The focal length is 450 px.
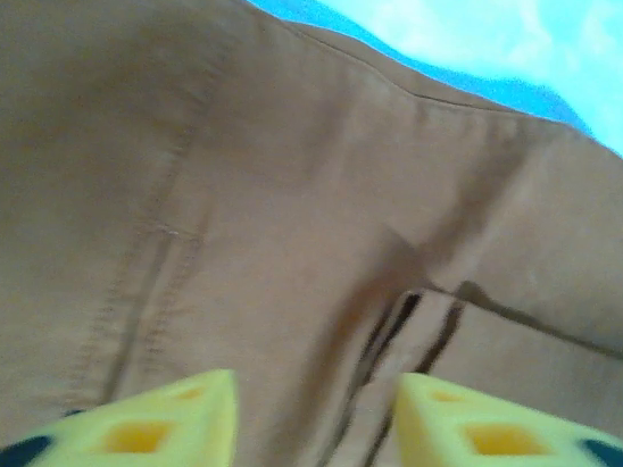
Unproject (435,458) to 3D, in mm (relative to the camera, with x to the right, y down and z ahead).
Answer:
(19, 34, 67)

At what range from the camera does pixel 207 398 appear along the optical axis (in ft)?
0.254

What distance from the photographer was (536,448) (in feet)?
0.214

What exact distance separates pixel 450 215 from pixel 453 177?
16 millimetres

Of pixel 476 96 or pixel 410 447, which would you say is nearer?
pixel 410 447

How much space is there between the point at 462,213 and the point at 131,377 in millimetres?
145

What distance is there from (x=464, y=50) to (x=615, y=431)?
246 millimetres

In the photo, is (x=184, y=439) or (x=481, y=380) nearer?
(x=184, y=439)

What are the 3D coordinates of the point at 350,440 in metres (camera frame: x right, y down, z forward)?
(0.016, 0.085, 0.184)

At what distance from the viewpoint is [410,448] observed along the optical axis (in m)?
0.081

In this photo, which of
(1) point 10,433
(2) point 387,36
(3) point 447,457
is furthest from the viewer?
(2) point 387,36

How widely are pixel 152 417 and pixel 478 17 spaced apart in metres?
0.212

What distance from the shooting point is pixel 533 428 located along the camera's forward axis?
0.224 ft

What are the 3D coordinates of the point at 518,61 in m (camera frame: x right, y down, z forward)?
(0.103, -0.085, 0.219)

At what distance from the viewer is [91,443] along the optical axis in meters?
0.065

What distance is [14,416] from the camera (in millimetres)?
130

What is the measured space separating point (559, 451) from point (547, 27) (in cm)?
22.8

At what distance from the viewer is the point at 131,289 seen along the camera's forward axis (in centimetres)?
14.3

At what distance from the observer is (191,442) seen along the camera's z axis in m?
0.065

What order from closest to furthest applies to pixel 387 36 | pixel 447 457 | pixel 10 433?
pixel 447 457, pixel 10 433, pixel 387 36

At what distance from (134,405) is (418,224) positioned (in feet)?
0.461

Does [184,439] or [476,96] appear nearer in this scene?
[184,439]

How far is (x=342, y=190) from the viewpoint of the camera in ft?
0.572
